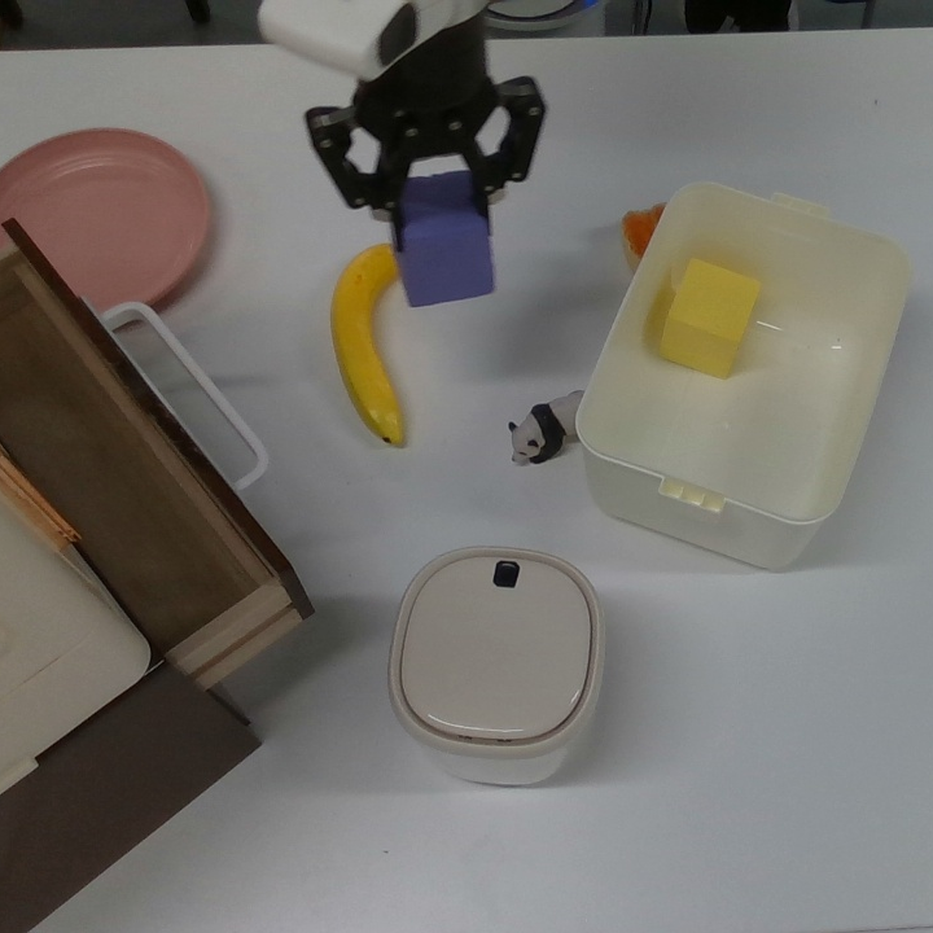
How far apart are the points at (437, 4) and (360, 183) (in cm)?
14.8
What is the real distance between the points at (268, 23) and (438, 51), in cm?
8.8
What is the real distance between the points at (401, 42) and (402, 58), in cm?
4.1
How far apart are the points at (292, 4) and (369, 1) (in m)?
0.037
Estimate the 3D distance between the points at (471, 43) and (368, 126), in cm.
8.4
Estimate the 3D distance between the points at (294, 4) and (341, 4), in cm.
2.3
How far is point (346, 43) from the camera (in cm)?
53.9
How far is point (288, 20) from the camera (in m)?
0.545
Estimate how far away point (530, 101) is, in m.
0.678
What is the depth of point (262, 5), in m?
0.550
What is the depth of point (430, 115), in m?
0.663
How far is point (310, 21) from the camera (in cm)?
54.1
